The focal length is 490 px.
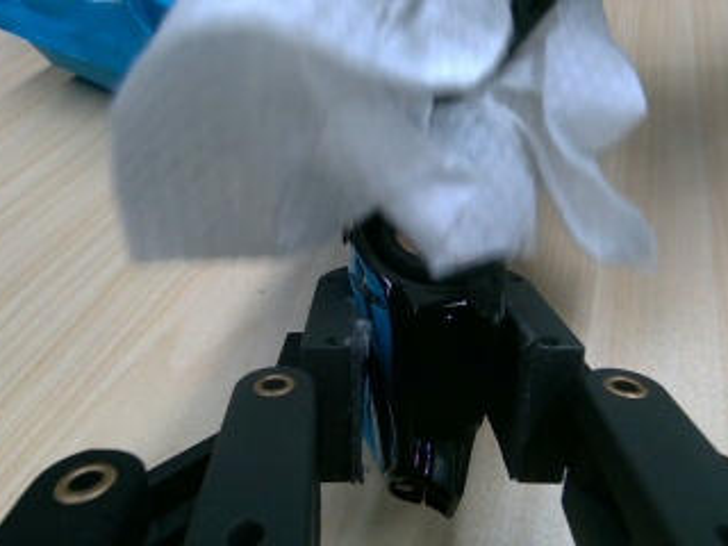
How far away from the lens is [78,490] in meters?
0.06

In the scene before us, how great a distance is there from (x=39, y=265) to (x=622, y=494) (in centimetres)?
18.4

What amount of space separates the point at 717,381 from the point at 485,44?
0.12 metres

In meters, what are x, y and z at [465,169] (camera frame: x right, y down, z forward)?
(0.015, -0.015, 0.070)

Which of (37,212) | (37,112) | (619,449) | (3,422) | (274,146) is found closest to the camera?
(619,449)

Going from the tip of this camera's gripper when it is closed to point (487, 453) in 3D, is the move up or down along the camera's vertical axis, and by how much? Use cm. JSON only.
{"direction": "down", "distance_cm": 3.7}

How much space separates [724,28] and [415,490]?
30.5 cm

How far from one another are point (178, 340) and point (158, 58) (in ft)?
0.33

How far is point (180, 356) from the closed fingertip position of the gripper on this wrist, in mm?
75

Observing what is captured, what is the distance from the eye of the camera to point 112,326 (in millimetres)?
152

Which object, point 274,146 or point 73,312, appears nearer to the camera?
point 274,146

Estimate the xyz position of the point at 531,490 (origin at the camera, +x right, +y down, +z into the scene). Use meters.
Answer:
(0.039, 0.051, 0.115)

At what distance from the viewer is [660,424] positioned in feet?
0.20

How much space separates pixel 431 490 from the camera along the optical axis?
0.09m

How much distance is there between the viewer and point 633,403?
64 mm

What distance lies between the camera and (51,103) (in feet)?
0.79

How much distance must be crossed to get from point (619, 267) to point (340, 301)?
11.2cm

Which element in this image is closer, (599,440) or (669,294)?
(599,440)

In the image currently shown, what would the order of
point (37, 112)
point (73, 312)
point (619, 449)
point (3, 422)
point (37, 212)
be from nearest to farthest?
point (619, 449)
point (3, 422)
point (73, 312)
point (37, 212)
point (37, 112)

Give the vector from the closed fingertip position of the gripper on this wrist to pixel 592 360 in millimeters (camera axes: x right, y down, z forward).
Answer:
(51, 18, 24)

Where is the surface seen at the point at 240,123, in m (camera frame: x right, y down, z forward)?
(-0.018, -0.021, 0.070)

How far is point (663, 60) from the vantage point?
24.0 cm

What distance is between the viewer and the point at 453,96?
7.0 centimetres

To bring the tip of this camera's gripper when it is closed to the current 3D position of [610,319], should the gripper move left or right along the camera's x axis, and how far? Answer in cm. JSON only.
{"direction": "right", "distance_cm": 6.1}

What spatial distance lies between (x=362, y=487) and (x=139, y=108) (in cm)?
9.3

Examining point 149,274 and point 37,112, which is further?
point 37,112

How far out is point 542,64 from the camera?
7.2 centimetres
